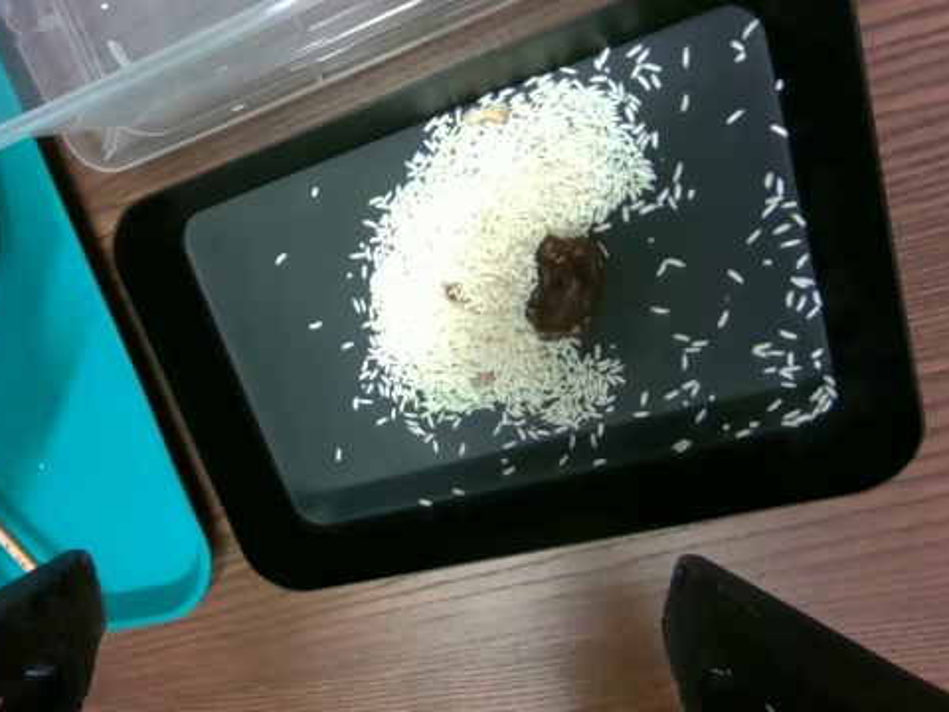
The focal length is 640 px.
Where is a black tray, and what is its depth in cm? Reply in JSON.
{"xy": [331, 521], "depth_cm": 32.6}
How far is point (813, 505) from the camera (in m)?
0.270
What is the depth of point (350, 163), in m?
0.269
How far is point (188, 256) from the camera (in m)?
0.298
